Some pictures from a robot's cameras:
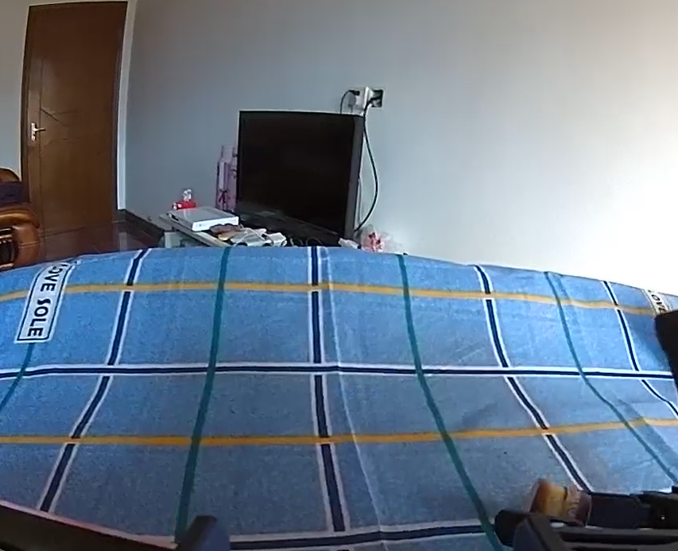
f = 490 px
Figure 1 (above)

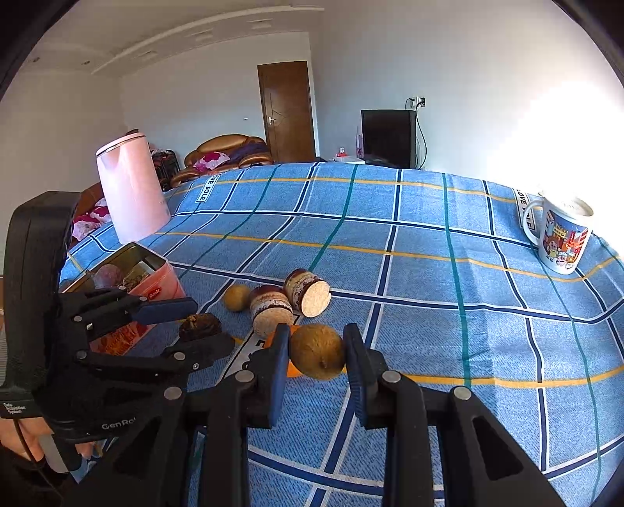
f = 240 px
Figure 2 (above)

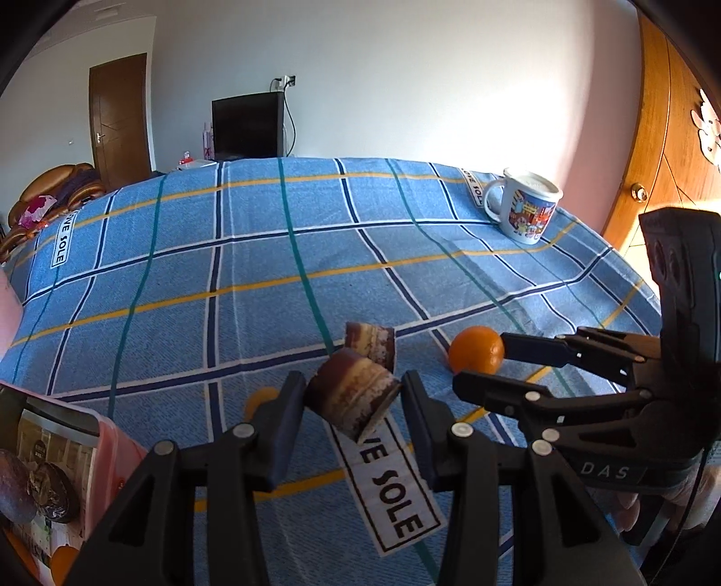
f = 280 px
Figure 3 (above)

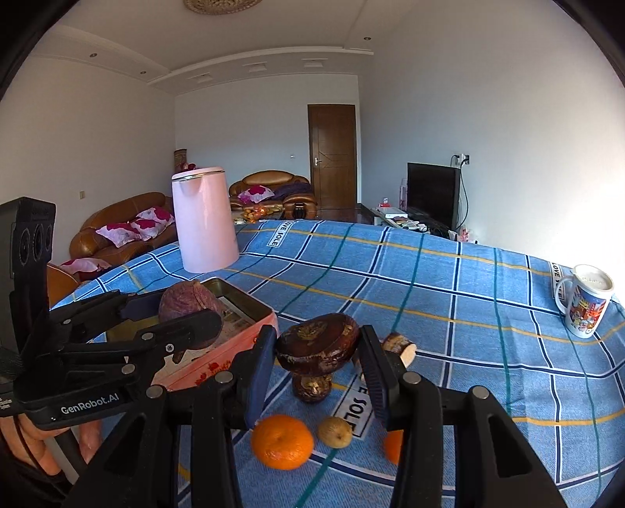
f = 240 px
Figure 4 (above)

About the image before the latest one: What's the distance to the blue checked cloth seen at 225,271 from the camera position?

roughly 0.7 feet

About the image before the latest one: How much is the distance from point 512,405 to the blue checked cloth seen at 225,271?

roughly 0.8 feet

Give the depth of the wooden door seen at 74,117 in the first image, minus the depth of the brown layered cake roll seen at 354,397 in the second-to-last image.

11.6 feet

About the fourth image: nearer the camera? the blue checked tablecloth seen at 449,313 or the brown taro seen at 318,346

the brown taro

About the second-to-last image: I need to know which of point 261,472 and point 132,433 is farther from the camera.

point 132,433

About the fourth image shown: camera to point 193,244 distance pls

roughly 1.5 feet

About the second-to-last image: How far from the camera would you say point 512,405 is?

roughly 0.3 feet

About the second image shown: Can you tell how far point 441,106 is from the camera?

roughly 3.5 feet

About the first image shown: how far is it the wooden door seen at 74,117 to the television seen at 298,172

roughly 9.7 feet

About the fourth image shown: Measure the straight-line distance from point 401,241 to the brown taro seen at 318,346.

roughly 1.3 feet

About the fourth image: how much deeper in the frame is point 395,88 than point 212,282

roughly 5.9 feet

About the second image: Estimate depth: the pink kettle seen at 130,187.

roughly 1.1 feet

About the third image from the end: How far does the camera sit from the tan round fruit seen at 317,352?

roughly 0.3 feet

